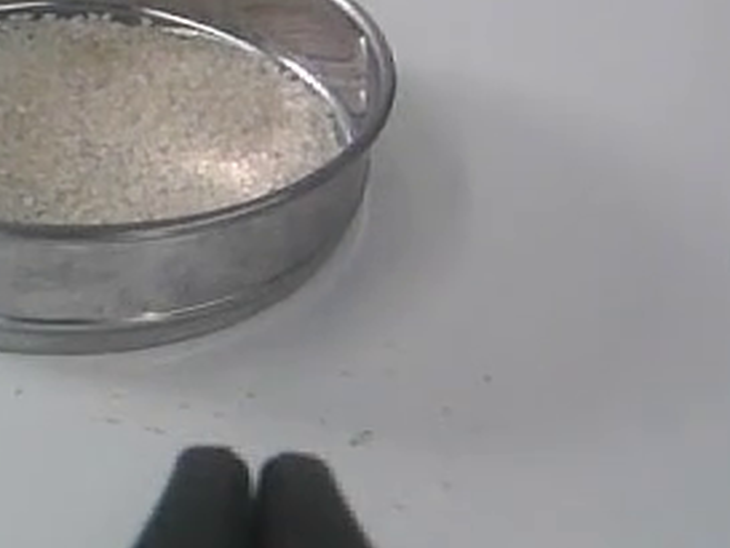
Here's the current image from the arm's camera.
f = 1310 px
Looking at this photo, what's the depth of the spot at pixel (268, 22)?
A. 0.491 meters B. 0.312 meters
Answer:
A. 0.491 meters
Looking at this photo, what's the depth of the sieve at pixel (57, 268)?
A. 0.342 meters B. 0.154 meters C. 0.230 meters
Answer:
A. 0.342 meters
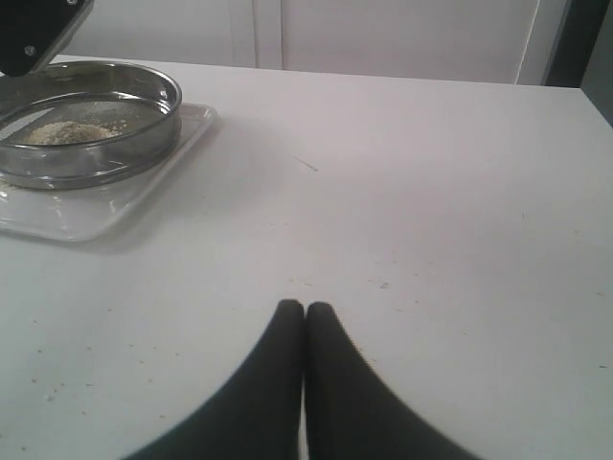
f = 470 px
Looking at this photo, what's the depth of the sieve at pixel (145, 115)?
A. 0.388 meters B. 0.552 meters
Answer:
B. 0.552 meters
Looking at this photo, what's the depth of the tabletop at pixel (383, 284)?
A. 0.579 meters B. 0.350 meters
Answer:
B. 0.350 meters
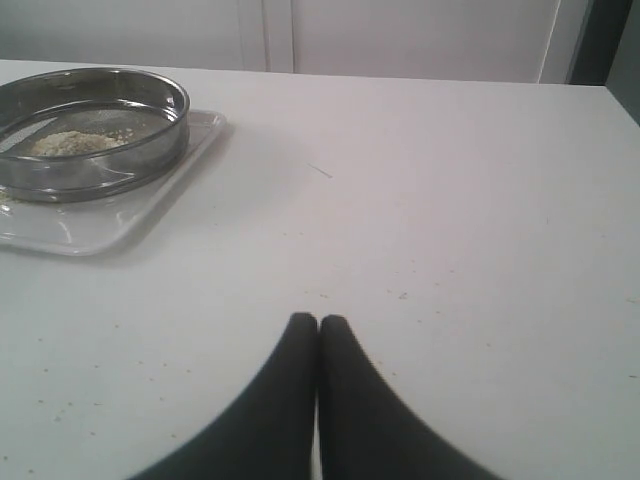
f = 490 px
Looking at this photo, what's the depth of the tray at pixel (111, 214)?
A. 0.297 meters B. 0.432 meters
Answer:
B. 0.432 meters
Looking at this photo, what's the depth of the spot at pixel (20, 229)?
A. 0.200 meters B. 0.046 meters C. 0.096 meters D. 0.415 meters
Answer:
D. 0.415 meters
